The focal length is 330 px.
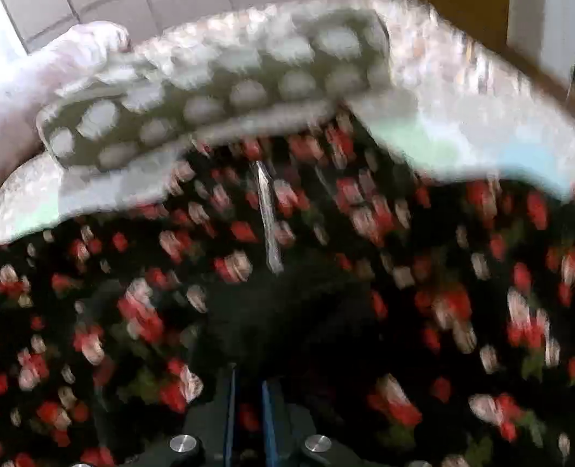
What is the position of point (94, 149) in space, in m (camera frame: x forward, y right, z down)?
(0.299, -0.195, -0.096)

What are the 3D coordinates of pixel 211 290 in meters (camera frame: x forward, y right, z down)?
(0.199, -0.047, 0.035)

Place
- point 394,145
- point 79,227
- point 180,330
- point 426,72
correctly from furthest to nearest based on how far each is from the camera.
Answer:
point 426,72 → point 394,145 → point 79,227 → point 180,330

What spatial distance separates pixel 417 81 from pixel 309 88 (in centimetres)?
18.1

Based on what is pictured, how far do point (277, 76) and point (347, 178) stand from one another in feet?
0.502

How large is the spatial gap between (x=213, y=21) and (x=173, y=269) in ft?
3.041

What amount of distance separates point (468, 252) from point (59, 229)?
312 mm

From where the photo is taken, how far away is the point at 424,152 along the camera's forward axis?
0.937 ft

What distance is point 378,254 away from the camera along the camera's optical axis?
0.199 metres

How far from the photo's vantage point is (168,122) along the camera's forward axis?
315mm

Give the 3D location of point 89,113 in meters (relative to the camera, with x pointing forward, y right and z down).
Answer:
(0.281, -0.193, -0.132)

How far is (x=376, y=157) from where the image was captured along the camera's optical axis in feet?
0.784

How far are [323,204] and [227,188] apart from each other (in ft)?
0.234

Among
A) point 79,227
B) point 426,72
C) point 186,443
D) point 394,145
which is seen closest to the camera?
point 186,443

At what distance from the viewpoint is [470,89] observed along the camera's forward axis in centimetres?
39.2

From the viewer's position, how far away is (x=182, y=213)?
241 millimetres

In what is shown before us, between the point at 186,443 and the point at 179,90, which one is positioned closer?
the point at 186,443

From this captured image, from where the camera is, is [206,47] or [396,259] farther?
[206,47]

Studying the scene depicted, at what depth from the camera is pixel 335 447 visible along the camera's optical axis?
0.071 m

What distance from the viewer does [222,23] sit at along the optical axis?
0.795 m

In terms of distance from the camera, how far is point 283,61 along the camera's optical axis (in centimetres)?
30.9

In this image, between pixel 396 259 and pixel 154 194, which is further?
pixel 154 194

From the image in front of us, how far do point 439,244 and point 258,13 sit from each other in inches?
35.43
